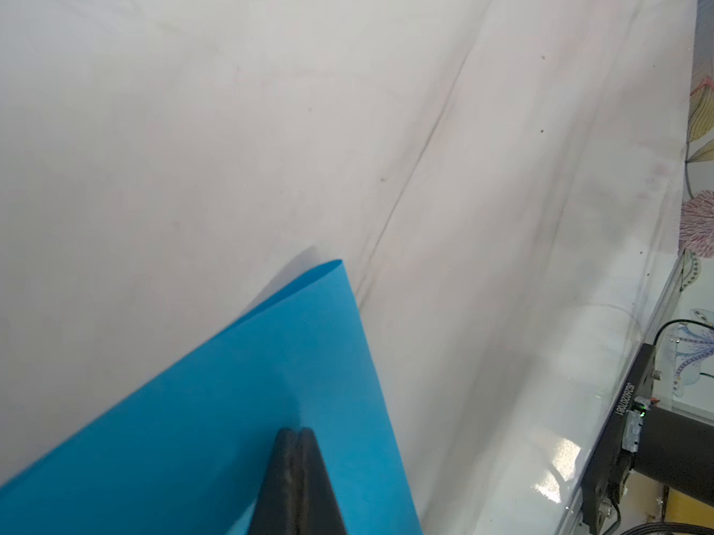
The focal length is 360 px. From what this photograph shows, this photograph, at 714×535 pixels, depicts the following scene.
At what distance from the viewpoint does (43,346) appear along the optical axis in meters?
0.057

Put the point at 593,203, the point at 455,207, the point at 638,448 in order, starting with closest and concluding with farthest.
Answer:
the point at 455,207 → the point at 593,203 → the point at 638,448

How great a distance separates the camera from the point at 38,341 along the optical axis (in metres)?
0.056

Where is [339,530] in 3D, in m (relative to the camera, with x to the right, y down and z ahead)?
(-0.004, 0.043, 0.067)

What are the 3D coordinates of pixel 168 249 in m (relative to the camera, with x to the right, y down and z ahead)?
(-0.039, -0.004, 0.070)

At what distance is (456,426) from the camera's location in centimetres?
17.5

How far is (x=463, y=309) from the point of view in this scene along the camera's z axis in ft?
0.535

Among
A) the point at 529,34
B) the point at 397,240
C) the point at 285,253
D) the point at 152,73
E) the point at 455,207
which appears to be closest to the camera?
the point at 152,73

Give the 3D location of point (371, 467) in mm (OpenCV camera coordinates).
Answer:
(4, 63, 130)

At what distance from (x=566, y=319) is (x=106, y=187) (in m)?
0.278

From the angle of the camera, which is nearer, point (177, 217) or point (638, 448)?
point (177, 217)

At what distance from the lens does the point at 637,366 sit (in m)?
0.443

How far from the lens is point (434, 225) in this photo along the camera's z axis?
138 mm

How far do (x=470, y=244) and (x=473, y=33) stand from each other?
0.074 metres

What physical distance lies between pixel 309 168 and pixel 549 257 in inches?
7.02

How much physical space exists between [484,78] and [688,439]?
0.394 metres

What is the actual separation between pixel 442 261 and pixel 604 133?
19.3 centimetres

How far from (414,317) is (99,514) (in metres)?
0.105

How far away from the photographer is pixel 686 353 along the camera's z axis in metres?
0.679

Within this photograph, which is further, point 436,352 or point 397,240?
point 436,352

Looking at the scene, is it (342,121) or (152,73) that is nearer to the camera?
(152,73)

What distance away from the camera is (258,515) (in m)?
0.067

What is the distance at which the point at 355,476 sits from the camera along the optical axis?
12.4cm
